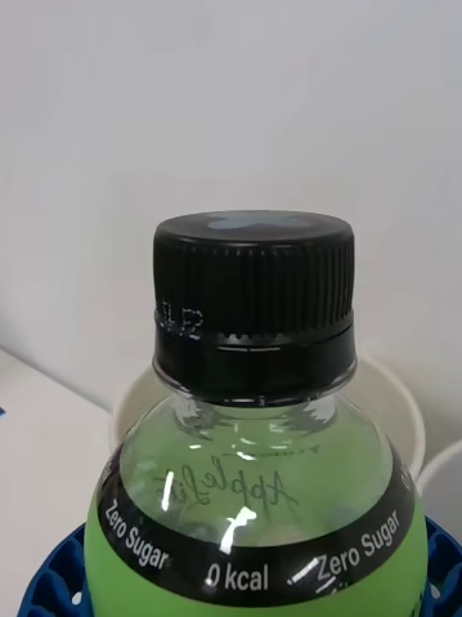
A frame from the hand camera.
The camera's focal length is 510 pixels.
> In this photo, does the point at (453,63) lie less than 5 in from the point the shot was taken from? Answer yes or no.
No.
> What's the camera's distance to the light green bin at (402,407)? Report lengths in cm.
34.2 cm.
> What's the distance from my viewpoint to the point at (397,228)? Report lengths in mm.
323 mm.
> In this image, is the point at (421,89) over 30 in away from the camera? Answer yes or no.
No.
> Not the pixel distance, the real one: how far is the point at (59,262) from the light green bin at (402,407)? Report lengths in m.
0.415 m.
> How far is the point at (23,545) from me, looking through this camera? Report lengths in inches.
19.6 in.
